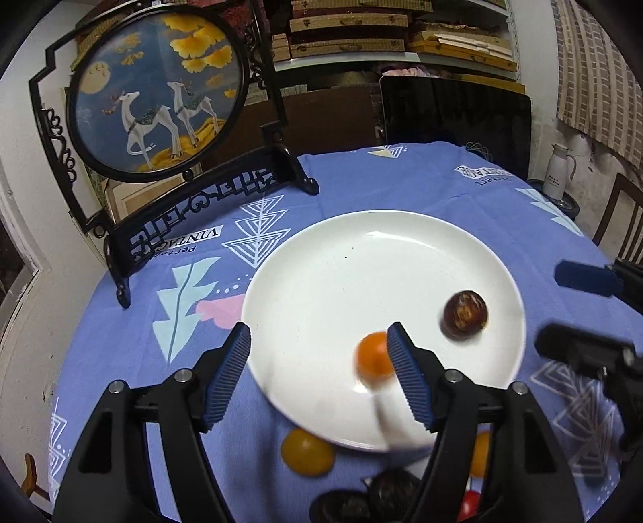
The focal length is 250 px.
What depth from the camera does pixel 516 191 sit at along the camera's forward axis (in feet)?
1.082

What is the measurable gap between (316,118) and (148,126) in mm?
867

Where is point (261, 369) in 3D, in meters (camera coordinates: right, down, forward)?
(-0.042, 0.077, 0.167)

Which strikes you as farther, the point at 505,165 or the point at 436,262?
the point at 505,165

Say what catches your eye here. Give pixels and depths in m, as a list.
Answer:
- orange fruit (372,359): 0.156 m
- white plate (321,289): 0.252 m
- blue tablecloth (132,353): 0.224 m
- yellow-orange fruit (307,451): 0.121 m

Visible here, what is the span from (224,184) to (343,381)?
36.5 cm

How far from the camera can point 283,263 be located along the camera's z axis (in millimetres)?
259

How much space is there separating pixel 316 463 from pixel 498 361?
15.5 cm

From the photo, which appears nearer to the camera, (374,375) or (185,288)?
(374,375)

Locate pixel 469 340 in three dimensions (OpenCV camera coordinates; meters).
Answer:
(0.132, 0.066, 0.180)

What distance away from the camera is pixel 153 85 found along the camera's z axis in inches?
9.06

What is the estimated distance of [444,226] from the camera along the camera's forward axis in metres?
0.257

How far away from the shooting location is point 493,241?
0.265 m

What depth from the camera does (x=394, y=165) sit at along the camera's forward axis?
1.545 ft

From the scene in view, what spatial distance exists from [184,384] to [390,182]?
0.433 m

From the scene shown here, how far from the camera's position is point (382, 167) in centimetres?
47.2

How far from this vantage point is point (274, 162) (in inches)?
17.06

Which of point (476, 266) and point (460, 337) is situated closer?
point (460, 337)
